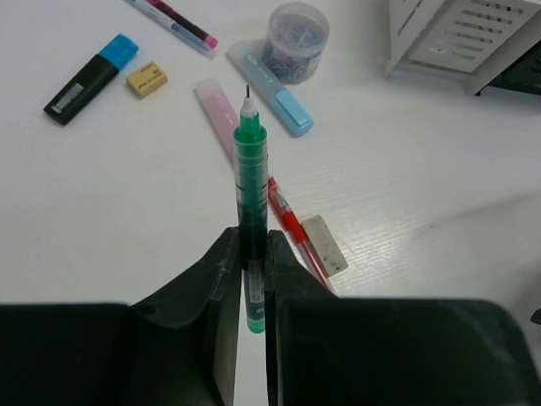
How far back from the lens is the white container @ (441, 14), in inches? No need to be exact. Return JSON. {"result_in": 13}
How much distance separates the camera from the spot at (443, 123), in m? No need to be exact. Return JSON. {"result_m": 0.42}
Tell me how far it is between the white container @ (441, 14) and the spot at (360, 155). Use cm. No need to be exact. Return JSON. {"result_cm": 14}
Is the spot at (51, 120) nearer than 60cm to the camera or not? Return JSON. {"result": true}
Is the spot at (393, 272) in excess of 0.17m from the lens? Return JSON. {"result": true}
